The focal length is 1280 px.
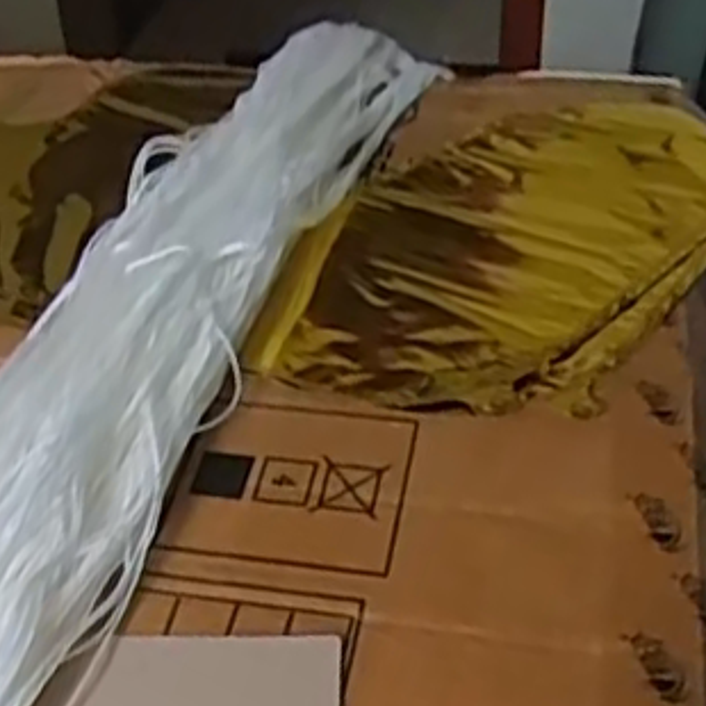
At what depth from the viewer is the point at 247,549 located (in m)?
0.338

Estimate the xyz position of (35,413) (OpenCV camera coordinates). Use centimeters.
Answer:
(-8.7, 1.7, 34.7)

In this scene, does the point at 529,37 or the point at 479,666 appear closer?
the point at 479,666

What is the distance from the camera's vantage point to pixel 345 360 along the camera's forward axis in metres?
0.400

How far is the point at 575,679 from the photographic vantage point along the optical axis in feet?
1.000

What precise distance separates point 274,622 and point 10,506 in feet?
0.241

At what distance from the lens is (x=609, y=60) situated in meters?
2.497

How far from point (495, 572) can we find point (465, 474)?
38 millimetres

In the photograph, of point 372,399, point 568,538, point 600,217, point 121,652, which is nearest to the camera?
point 121,652

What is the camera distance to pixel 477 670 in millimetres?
308

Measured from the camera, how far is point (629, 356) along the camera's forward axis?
408 mm

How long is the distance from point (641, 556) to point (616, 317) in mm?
110

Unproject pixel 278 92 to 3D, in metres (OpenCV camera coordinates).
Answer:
(-0.028, -0.099, 0.496)

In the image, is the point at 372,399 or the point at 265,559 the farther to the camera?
the point at 372,399

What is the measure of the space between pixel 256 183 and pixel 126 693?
0.209 meters

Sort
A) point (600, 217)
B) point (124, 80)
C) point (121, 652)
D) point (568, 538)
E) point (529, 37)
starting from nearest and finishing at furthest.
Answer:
point (121, 652) → point (568, 538) → point (600, 217) → point (124, 80) → point (529, 37)

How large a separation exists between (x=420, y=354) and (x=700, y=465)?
0.092 metres

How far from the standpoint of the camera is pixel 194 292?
1.310 ft

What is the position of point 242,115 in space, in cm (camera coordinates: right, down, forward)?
(-4.2, -8.9, 48.8)

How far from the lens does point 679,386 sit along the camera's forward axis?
15.67 inches

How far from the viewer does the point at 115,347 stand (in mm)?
377

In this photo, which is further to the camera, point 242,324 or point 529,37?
point 529,37
